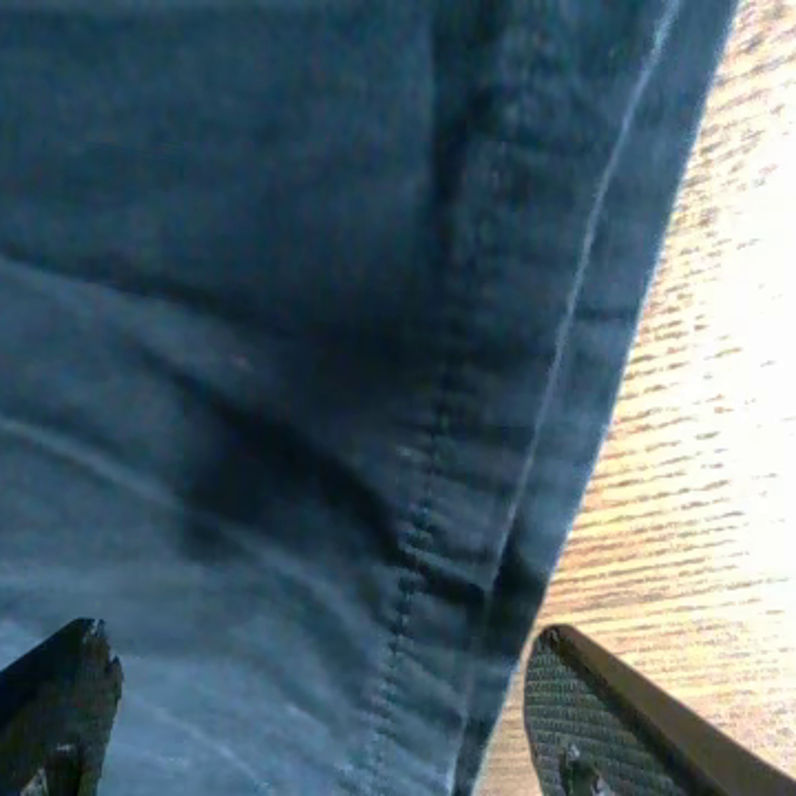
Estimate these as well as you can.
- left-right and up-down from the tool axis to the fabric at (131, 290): left 2 centimetres; up 5 centimetres
